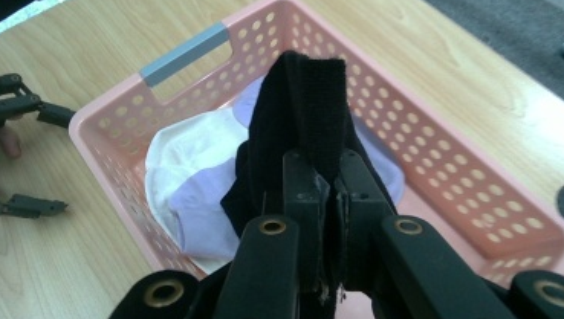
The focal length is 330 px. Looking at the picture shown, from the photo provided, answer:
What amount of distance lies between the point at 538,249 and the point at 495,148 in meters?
0.122

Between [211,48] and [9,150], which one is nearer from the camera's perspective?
[211,48]

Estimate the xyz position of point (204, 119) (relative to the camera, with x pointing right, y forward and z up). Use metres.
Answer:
(-0.077, 0.330, 0.039)

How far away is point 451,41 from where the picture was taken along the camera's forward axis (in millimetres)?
361

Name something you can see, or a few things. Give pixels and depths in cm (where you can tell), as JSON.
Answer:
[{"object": "basket", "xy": [119, 112], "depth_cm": 26.4}, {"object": "black cloth", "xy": [312, 104]}]

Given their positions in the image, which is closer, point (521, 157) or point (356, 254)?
point (356, 254)

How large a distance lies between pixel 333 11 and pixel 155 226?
0.306 m

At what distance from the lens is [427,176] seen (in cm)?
27.7

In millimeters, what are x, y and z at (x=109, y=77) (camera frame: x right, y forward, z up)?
(-189, 365, 90)

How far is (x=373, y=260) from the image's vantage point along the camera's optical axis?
0.077m

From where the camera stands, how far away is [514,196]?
0.214 meters

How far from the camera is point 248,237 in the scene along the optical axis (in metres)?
0.068

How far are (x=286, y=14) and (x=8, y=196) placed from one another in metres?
0.309

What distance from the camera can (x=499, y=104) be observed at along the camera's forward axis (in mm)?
328

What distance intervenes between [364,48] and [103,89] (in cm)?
28.8

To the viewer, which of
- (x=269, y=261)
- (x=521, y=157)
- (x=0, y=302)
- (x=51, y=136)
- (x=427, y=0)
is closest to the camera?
(x=269, y=261)

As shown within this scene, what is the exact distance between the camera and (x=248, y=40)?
0.301m

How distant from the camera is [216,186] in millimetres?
292
